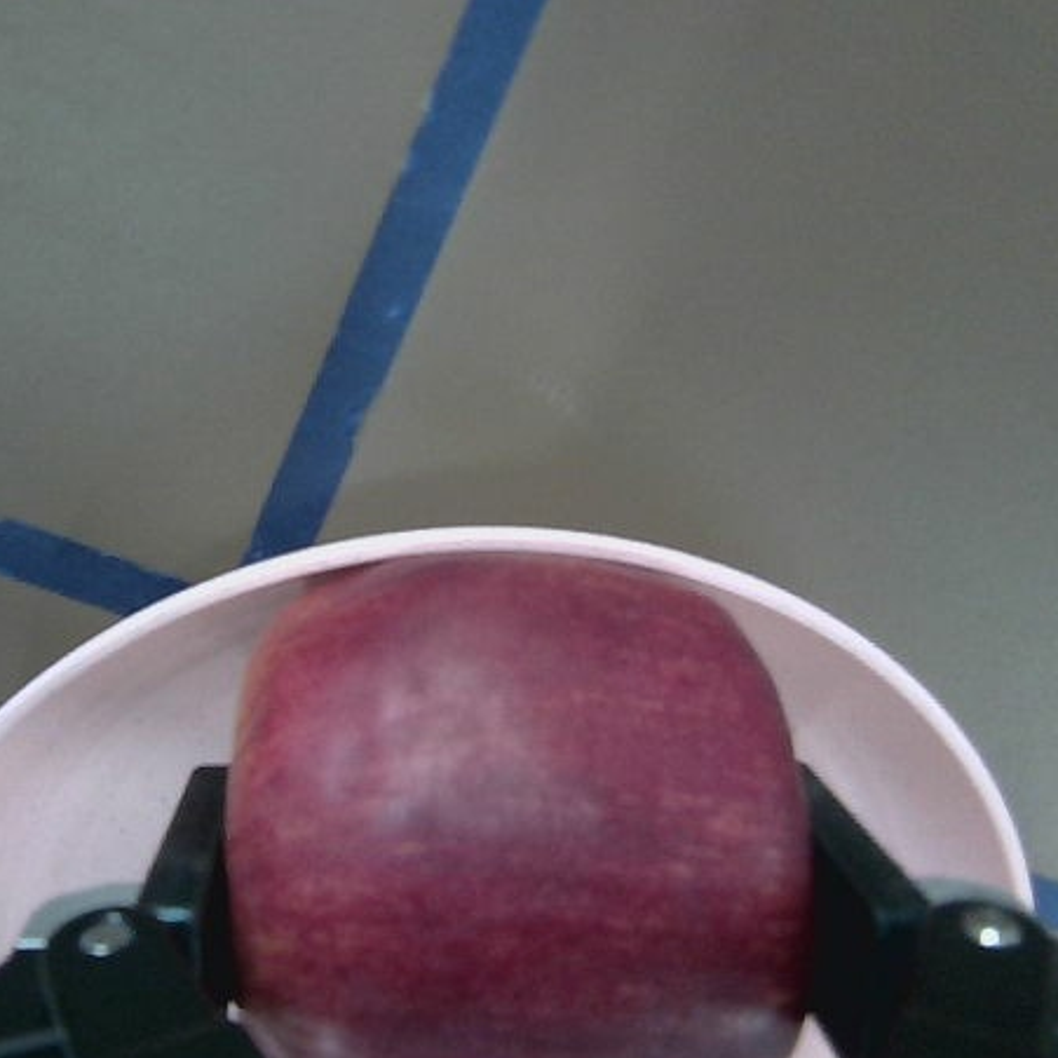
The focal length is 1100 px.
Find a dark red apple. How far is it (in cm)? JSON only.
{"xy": [519, 822], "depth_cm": 11.2}
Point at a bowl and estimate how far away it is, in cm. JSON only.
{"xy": [55, 803], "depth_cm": 17.5}
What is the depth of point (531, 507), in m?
0.176
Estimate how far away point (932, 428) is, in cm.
17.6
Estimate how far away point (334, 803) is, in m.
0.116
